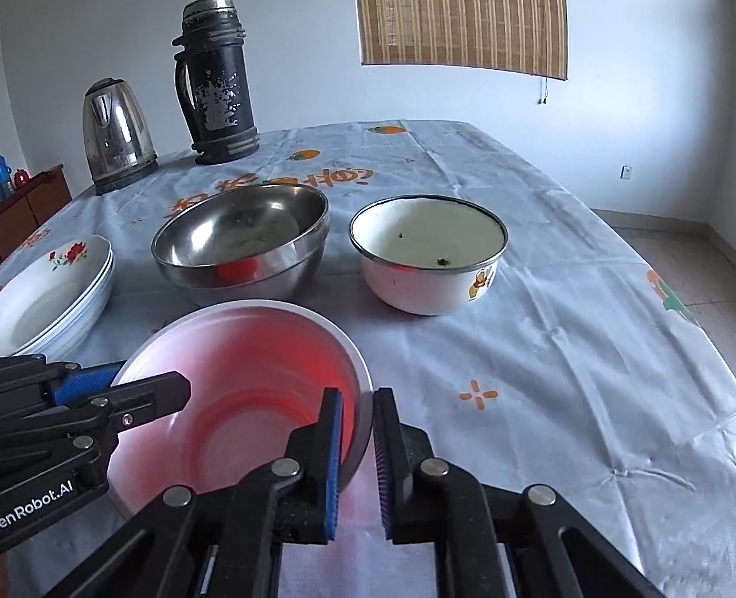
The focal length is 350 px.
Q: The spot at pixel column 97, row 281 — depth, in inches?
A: Approximately 8.4 inches.
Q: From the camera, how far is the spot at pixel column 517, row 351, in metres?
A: The spot at pixel column 517, row 351 sits about 0.202 metres away.
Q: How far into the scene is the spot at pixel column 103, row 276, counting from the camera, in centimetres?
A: The spot at pixel column 103, row 276 sits about 22.3 centimetres away.
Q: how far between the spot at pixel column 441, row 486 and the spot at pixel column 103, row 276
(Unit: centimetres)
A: Just about 28.0 centimetres.
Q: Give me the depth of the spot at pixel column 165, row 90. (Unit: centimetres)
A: About 149.4 centimetres from the camera.
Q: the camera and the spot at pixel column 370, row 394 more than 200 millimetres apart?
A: No.
